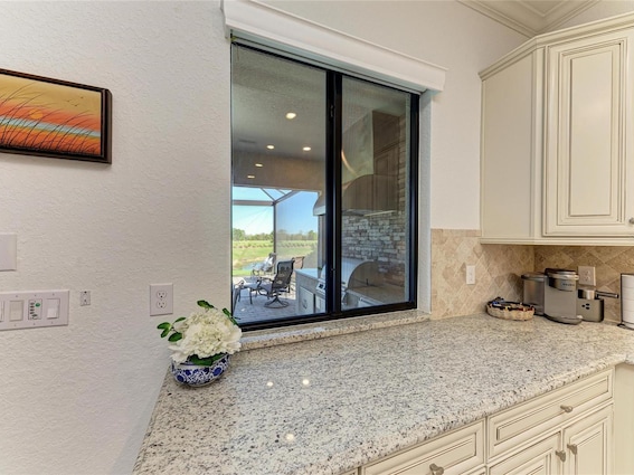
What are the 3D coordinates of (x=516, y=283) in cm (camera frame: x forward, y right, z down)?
(197, 136, 31)

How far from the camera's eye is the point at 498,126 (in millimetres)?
1735

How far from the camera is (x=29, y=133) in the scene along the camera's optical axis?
89 cm

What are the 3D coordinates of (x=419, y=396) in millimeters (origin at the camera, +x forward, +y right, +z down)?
(854, 307, 476)

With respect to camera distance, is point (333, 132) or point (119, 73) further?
point (333, 132)

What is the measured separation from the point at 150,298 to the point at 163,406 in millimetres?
410

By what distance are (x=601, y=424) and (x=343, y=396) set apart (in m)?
1.15

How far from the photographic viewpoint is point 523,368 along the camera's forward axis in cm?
104

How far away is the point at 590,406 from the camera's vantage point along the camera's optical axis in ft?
3.72

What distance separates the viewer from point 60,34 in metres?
0.94

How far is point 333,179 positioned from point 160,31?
94 cm

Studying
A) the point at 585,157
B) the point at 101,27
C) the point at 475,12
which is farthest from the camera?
the point at 475,12

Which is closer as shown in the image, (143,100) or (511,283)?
(143,100)

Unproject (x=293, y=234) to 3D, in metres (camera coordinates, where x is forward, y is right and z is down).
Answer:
(1.49, -0.13, -0.02)

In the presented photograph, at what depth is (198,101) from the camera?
1.13 m

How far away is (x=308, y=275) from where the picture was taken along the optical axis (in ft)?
4.99

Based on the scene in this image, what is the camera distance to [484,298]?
1.83 m

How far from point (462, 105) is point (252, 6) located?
1.32 metres

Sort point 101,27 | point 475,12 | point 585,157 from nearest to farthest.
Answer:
point 101,27 → point 585,157 → point 475,12

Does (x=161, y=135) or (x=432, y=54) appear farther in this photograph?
(x=432, y=54)

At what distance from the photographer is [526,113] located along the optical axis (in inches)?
62.5

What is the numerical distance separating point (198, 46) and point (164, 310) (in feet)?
3.48

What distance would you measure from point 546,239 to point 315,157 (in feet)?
4.26
